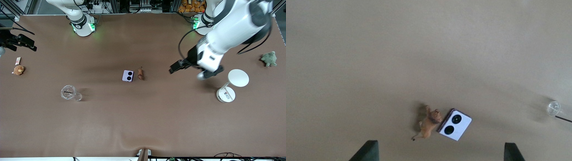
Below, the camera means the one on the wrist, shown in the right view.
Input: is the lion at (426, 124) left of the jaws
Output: yes
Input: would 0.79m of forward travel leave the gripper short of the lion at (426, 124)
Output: no
